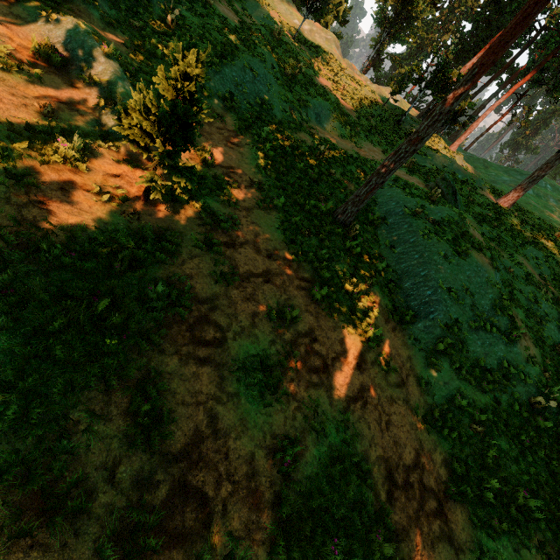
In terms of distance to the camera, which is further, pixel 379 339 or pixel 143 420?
pixel 379 339

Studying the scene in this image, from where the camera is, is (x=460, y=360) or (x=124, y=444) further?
(x=460, y=360)

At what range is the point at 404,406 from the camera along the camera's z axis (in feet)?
26.9

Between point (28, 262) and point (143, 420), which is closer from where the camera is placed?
point (143, 420)

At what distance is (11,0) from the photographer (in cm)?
784

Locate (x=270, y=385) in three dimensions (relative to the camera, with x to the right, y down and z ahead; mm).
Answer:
(-199, 2284, 6066)

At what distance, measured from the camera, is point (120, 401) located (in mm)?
4309

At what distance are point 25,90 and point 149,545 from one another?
31.2ft

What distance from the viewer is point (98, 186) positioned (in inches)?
253

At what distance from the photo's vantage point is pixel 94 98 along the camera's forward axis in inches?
308

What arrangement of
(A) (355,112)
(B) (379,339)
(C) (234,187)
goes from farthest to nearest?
(A) (355,112), (C) (234,187), (B) (379,339)

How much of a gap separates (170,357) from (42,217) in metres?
3.62

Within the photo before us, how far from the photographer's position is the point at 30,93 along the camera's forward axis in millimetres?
6668

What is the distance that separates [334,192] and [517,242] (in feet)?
46.4

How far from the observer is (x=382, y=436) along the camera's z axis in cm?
716

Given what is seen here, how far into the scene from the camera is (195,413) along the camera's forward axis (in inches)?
196

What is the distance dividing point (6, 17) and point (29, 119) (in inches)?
159

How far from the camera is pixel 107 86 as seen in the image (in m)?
8.02

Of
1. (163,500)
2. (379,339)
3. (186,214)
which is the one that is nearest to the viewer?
(163,500)

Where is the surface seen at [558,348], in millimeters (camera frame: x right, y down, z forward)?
(12854, 3168, 12914)

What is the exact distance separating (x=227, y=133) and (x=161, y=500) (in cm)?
1222

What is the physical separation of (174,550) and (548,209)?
4722 centimetres

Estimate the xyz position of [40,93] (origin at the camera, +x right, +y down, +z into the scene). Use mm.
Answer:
(-5876, -4587, 6875)
